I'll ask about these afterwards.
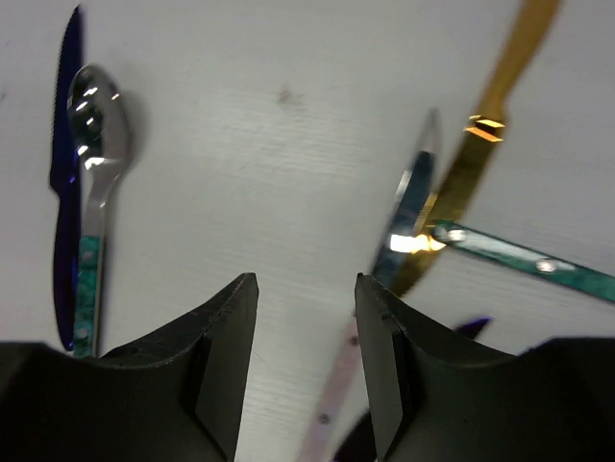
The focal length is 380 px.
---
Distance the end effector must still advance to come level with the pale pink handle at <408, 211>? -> About 2.5in.
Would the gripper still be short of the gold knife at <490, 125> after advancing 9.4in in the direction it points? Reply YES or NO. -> NO.
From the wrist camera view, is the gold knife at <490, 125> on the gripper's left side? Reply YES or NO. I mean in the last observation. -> NO.
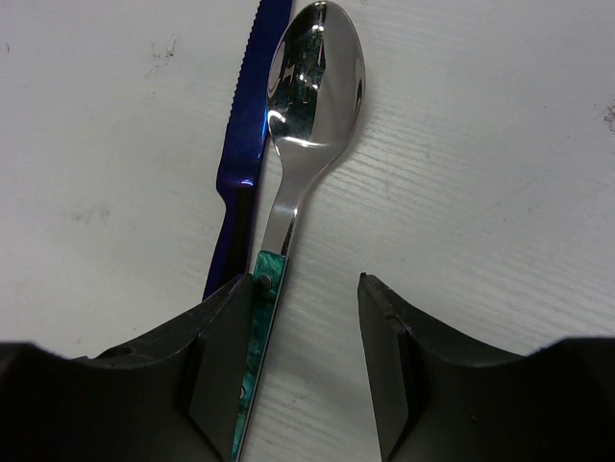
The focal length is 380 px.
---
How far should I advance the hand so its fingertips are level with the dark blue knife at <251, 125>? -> About 2.3in.
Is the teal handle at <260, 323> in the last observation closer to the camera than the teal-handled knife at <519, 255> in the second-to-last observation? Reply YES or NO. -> YES.
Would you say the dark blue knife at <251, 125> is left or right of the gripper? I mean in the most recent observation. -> Left.
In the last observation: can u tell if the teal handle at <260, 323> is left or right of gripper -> Left.
